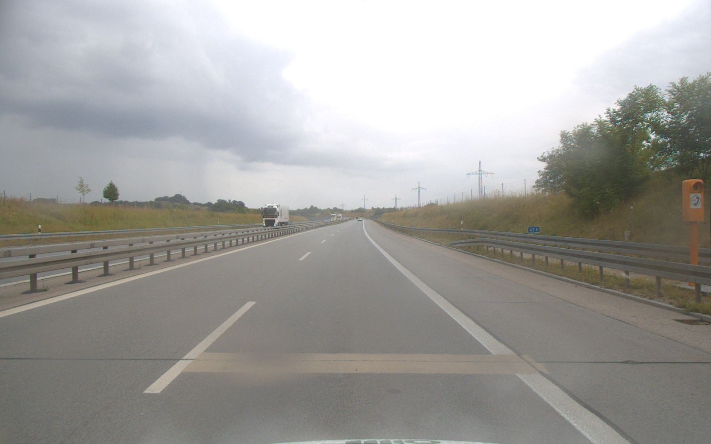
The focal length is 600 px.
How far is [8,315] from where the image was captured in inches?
366

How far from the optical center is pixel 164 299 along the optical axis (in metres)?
11.3

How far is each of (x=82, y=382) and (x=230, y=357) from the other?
5.12ft

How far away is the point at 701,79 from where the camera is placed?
2252 cm

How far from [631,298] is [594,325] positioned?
3796 millimetres

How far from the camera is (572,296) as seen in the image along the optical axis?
1247cm

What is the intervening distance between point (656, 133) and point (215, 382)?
21.7 metres

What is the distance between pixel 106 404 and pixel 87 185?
214ft

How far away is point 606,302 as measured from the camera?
454 inches

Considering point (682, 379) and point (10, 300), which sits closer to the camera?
point (682, 379)

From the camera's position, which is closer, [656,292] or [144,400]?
[144,400]

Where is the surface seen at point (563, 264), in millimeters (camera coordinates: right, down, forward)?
(5869, 1280, 17356)

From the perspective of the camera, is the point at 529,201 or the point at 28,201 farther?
the point at 28,201

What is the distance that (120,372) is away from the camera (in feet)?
19.5

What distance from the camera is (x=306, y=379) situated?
5830 mm

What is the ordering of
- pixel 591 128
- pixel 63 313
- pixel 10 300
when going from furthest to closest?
pixel 591 128 > pixel 10 300 > pixel 63 313

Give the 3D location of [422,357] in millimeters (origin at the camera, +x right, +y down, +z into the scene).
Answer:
(696, 1504, 6786)

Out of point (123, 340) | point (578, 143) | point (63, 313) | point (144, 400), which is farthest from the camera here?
point (578, 143)

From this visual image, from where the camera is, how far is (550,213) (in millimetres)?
32489

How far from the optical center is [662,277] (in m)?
12.1

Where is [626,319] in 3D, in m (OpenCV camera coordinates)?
(4.26, 1.55, 9.64)

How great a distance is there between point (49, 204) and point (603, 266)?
50.6 m

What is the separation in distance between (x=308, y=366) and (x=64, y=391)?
230cm
